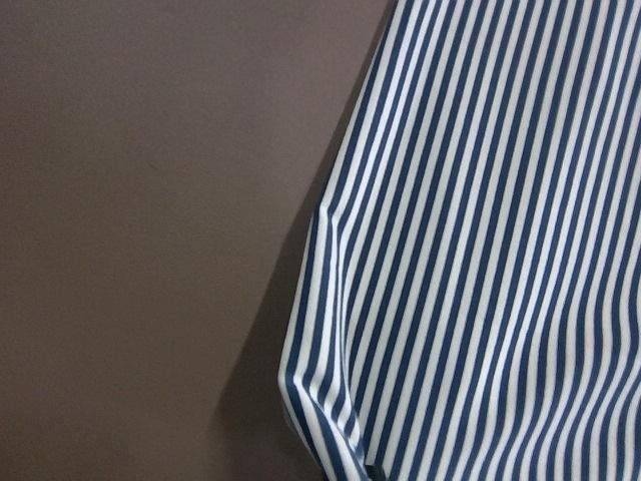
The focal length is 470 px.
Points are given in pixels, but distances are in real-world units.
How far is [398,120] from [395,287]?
0.067 meters

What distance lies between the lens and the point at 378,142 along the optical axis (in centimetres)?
18.7

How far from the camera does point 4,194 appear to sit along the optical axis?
185 mm

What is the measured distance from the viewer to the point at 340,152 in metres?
0.186

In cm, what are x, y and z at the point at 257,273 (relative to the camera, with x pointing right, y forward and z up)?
(-2.5, 18.3, -1.2)

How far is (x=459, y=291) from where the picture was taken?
18.4 centimetres

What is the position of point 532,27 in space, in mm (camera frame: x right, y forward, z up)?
(88, 194, 90)

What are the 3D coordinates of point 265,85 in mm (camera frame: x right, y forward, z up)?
(-22, 189, 64)

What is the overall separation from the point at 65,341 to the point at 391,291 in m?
0.128

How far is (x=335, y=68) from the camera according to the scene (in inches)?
7.45

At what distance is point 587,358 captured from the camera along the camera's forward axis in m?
0.183

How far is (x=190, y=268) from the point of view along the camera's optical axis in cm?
18.3

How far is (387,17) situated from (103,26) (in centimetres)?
11.6

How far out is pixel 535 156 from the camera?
0.621ft

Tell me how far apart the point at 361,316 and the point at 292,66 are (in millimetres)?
104

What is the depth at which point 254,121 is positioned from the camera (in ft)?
0.616

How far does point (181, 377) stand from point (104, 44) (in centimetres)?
13.8

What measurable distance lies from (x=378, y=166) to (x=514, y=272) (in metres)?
0.068
